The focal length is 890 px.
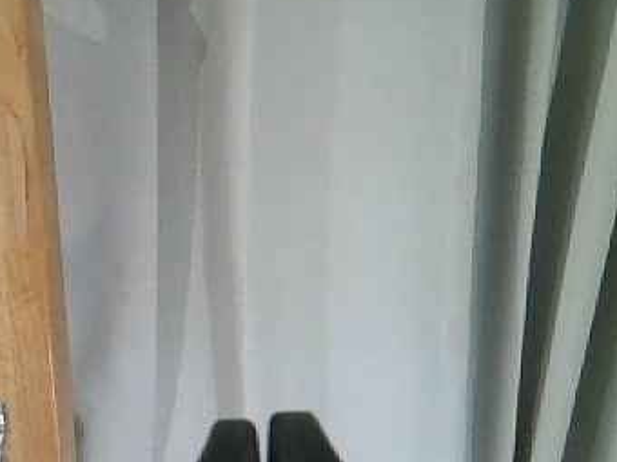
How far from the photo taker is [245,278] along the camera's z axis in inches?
31.57

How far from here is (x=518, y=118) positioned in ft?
2.983

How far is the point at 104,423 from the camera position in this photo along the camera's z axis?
0.884 m

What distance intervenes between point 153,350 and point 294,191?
0.220m

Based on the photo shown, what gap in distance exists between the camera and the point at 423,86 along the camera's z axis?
2.696ft

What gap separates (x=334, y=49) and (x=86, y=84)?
0.230 m

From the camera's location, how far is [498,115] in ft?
3.004

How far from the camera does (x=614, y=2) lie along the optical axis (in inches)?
34.51

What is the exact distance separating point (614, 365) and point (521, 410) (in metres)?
0.114

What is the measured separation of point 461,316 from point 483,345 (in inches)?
5.47

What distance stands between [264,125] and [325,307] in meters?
0.193

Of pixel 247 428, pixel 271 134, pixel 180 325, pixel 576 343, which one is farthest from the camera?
pixel 576 343

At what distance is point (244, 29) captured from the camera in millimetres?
763

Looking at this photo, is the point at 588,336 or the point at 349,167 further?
the point at 588,336

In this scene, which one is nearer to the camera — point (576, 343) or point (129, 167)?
point (129, 167)

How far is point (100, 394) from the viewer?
88.0cm

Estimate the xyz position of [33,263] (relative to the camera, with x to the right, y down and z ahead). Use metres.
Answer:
(-0.227, 0.027, 0.732)

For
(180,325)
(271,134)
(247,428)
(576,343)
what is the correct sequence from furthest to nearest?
(576,343) → (180,325) → (271,134) → (247,428)

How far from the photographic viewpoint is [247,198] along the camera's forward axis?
78.8 centimetres

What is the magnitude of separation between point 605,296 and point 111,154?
572mm

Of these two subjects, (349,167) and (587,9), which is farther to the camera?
(587,9)

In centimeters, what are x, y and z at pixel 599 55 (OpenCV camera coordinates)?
(28.1, -17.0, 89.9)

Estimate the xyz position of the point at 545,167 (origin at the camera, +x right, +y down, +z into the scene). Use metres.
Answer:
(0.246, -0.066, 0.958)
